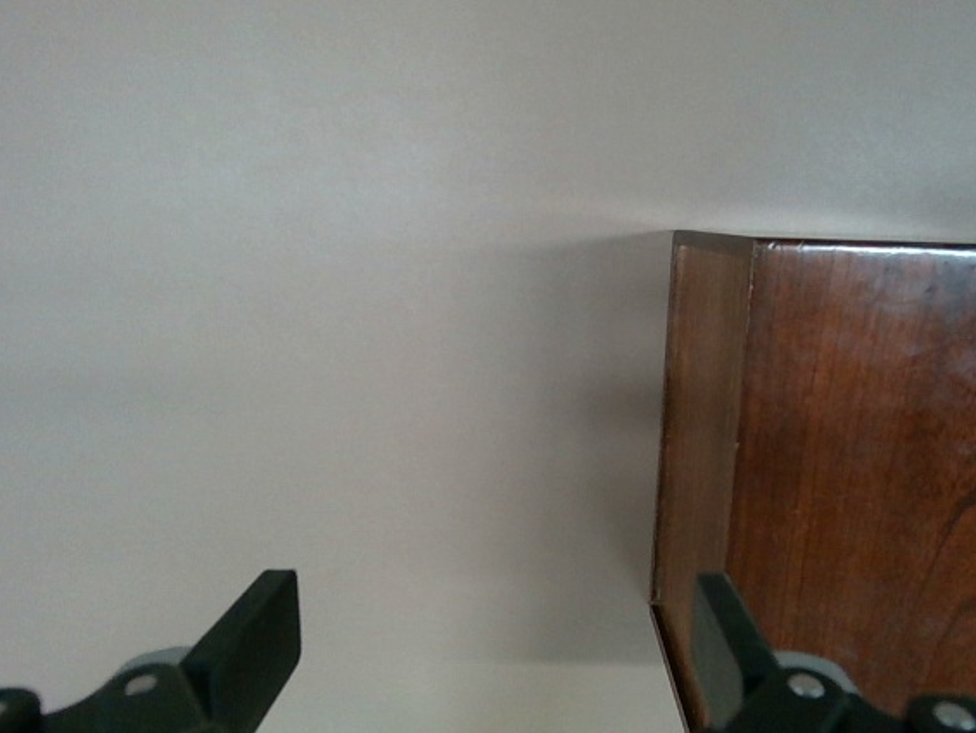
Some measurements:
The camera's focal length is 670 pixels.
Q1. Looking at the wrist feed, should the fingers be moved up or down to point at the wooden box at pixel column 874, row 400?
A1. up

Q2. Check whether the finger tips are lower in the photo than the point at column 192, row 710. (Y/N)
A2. N

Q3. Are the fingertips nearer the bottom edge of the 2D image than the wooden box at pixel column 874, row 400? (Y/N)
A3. Y

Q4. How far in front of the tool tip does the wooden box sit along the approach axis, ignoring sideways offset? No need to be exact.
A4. 20 cm

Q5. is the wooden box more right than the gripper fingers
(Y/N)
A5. Y

